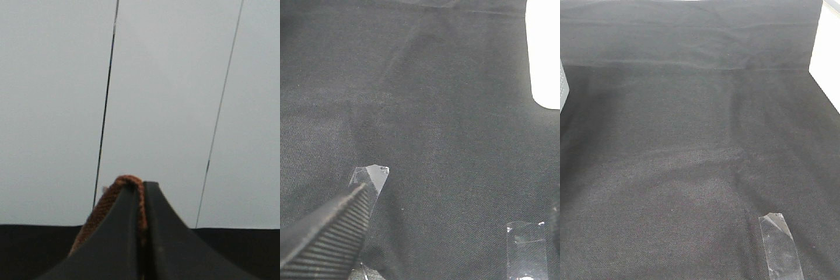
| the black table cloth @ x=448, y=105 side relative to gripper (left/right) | Left. |
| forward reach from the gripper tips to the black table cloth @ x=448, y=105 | 0.379 metres. |
